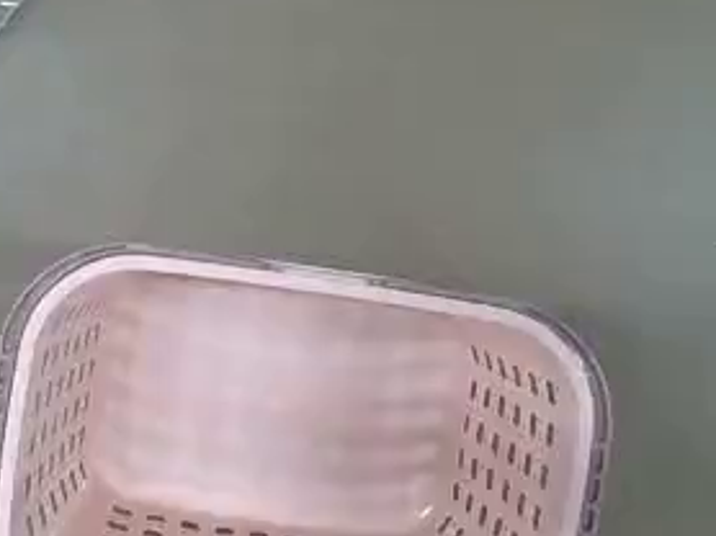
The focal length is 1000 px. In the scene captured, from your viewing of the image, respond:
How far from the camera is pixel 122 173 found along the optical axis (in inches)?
25.04

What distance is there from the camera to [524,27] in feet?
2.179

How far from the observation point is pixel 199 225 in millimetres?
645

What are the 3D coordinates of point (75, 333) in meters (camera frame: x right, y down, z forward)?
(-0.161, 0.037, 0.556)

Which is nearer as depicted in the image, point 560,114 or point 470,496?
point 470,496

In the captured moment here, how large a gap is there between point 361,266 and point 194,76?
0.165m

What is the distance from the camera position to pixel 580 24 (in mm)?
669

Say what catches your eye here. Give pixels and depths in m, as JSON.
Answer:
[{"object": "pink basket", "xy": [297, 472], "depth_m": 0.658}]

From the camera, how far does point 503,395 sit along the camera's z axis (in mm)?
598

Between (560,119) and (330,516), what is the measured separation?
0.300 metres

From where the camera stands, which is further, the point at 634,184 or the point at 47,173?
the point at 634,184

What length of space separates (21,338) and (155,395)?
0.191 m

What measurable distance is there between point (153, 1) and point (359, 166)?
170 mm

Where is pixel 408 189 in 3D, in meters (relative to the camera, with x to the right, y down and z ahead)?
(0.031, -0.051, 0.662)

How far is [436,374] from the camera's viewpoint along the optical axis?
2.180 feet

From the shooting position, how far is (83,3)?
62.5 cm

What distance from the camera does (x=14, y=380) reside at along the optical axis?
461 mm
